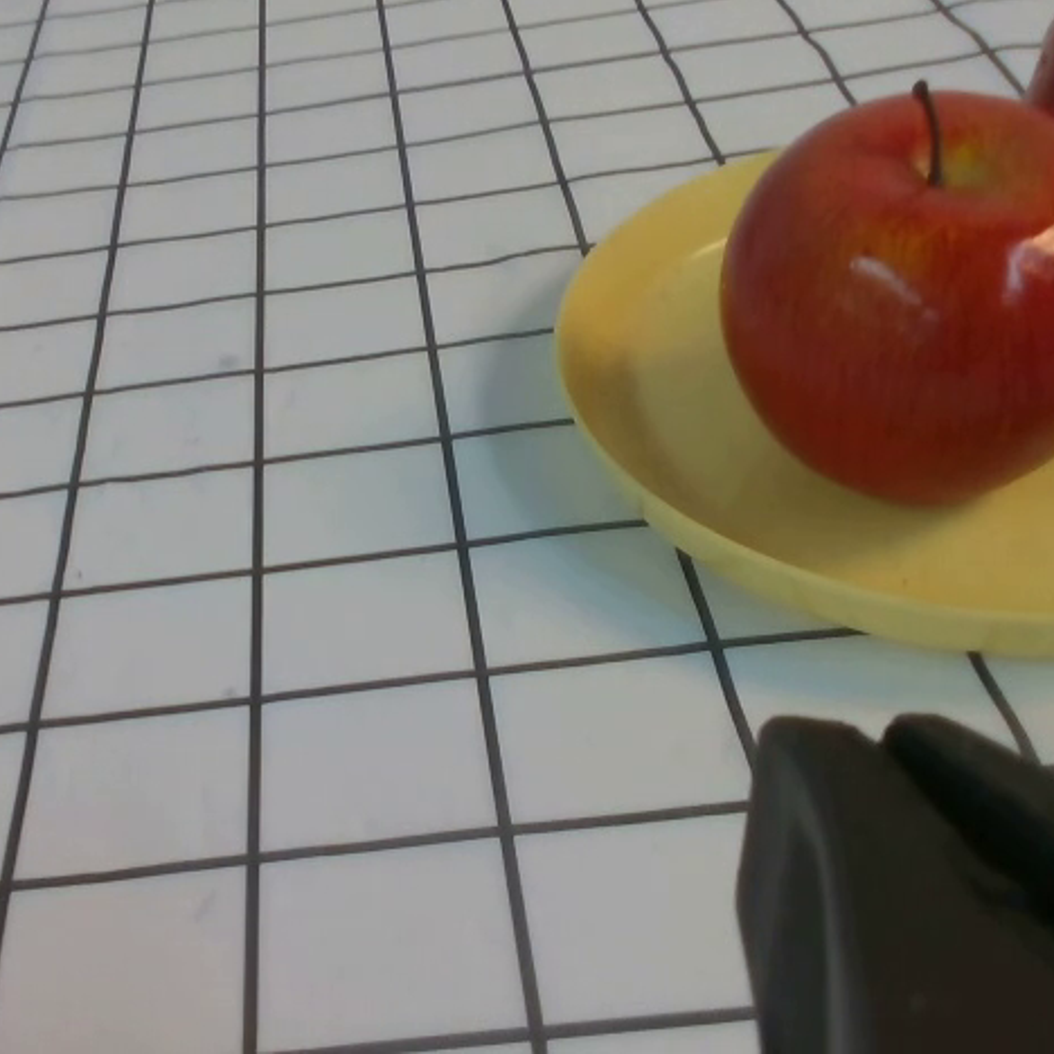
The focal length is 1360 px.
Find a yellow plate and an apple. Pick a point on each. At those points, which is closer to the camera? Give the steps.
Yellow plate: at (685, 424), depth ~ 33.5 cm
Apple: at (908, 291), depth ~ 25.3 cm
Compare the depths: 25.3 < 33.5
Closer: apple
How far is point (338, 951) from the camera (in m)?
0.249
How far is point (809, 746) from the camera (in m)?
0.105
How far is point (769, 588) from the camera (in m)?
0.279
